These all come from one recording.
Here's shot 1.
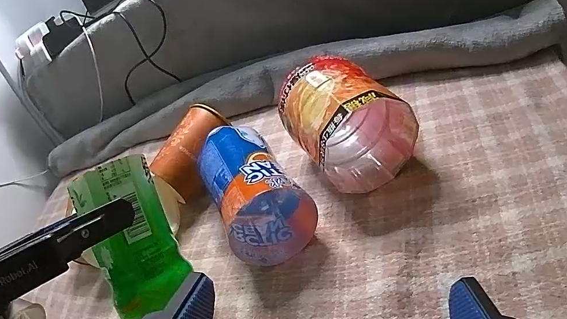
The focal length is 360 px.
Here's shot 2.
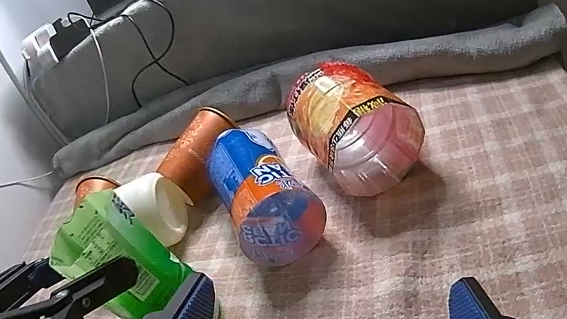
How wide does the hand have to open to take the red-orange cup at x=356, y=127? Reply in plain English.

Width-wise, the red-orange cup at x=356, y=127 comes in at 74 millimeters.

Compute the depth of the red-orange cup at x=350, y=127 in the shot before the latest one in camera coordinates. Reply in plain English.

The red-orange cup at x=350, y=127 in the shot before the latest one appears at a camera distance of 233 millimeters.

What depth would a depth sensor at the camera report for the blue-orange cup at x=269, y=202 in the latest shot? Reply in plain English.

The estimated depth of the blue-orange cup at x=269, y=202 in the latest shot from the camera is 226 millimeters.

